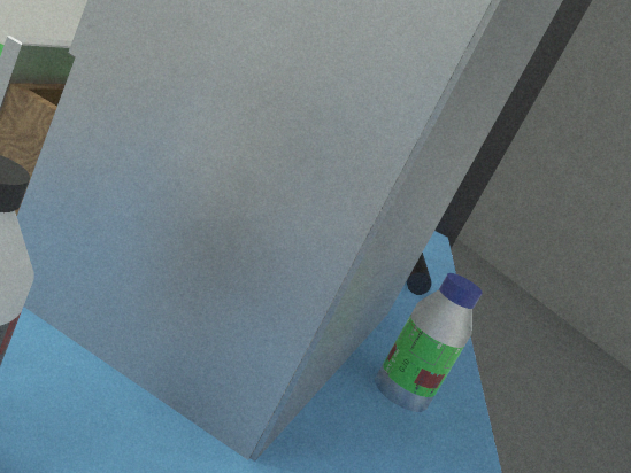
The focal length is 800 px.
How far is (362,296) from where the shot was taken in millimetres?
526

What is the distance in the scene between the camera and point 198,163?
45.4 cm

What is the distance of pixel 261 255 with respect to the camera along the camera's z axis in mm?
451

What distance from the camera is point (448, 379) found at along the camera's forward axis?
71.6 cm

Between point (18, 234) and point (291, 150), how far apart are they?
15.7 centimetres

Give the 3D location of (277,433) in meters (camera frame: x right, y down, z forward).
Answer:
(-0.024, 0.124, 0.506)

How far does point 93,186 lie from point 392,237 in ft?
0.611

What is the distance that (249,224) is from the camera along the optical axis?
17.73 inches

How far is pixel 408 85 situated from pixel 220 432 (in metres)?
0.233

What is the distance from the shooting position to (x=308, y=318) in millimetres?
449

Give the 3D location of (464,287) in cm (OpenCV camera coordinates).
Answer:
(11.3, 3.9, 60.9)

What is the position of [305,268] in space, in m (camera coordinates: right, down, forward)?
(-0.006, 0.018, 0.444)

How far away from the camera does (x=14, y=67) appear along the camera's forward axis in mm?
494

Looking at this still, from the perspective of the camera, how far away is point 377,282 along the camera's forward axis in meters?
0.562

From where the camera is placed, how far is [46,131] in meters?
0.496
